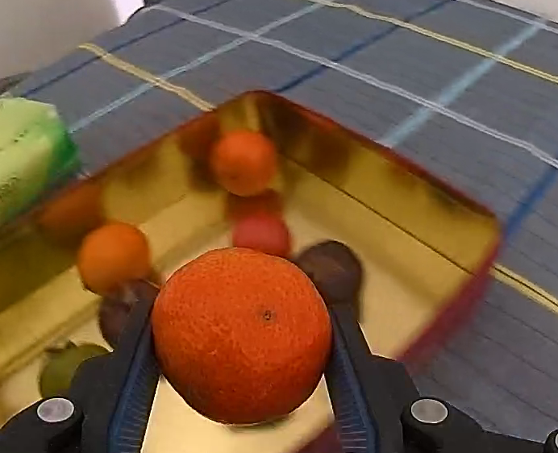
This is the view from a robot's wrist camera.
Okay, how far behind the spot at column 281, row 394 does the spot at column 306, row 101 sit?
Answer: About 272 mm further away.
Okay, how far behind the spot at column 251, row 361 does the spot at column 325, row 122 sit?
Answer: About 172 mm further away.
Okay, how far behind the spot at column 245, row 367 does the spot at column 484, row 27 sit?
Answer: About 345 mm further away.
Please determine how far apart the spot at column 251, row 361 and the spot at column 306, row 101 are.
Answer: It's about 302 mm.
